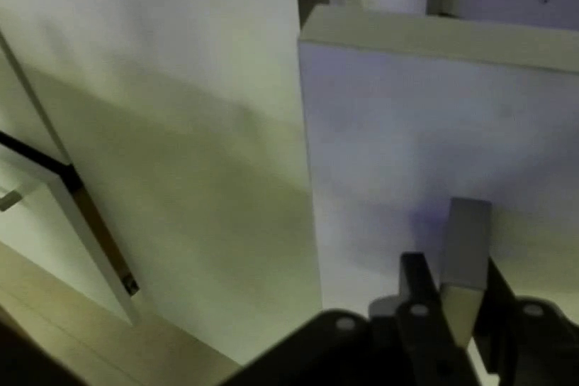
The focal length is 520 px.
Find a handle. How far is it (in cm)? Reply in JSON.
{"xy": [468, 239], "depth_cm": 14.9}
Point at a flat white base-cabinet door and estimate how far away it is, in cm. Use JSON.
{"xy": [552, 150], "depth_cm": 14.3}
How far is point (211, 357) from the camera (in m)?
1.00
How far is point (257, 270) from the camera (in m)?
0.59
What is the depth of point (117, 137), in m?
0.55
